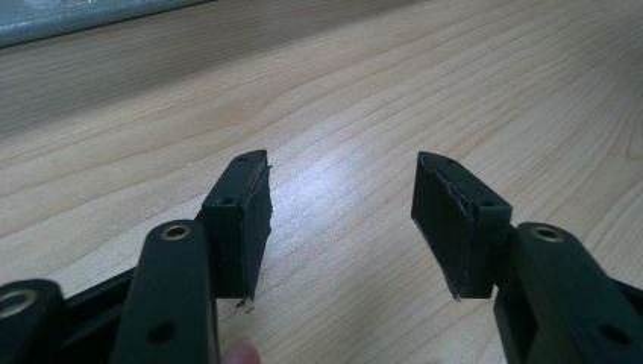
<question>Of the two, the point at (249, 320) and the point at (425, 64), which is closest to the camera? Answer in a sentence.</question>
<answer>Comparing how far the point at (249, 320) and the point at (425, 64) are from the camera, the nearer is the point at (249, 320).</answer>
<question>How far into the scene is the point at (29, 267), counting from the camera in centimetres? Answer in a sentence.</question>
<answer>In this image, the depth of the point at (29, 267) is roughly 10 cm.</answer>
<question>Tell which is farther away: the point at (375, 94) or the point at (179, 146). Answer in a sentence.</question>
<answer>Between the point at (375, 94) and the point at (179, 146), the one lying at greater depth is the point at (375, 94).</answer>
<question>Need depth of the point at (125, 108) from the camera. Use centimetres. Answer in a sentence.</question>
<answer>From the viewpoint of this photo, the point at (125, 108) is 14 cm away.</answer>
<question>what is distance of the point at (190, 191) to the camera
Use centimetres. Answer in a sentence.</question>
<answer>The z-distance from the camera to the point at (190, 191) is 13 cm.</answer>
